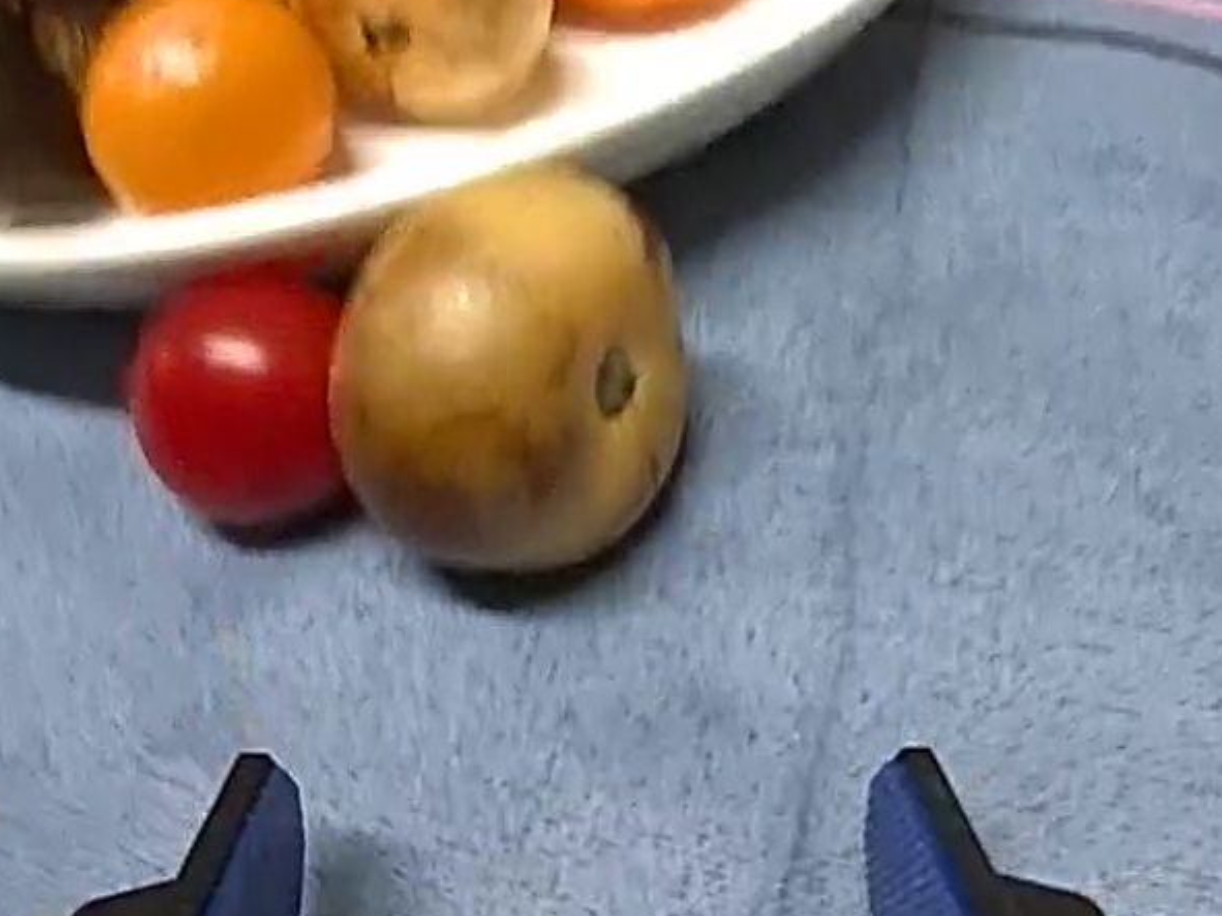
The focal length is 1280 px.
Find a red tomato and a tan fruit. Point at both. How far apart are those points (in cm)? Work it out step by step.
Red tomato: at (232, 364), depth ≈ 14.6 cm
Tan fruit: at (507, 364), depth ≈ 12.6 cm
Difference across the image ≈ 3.4 cm
Depth difference = 14.6 - 12.6 = 2.0 cm
Distance = sqrt(difference across the image^2 + depth difference^2) = sqrt(3.4^2 + 2.0^2) = 3.9 cm
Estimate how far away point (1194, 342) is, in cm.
16.0
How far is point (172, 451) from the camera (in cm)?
14.9
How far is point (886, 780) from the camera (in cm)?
11.5
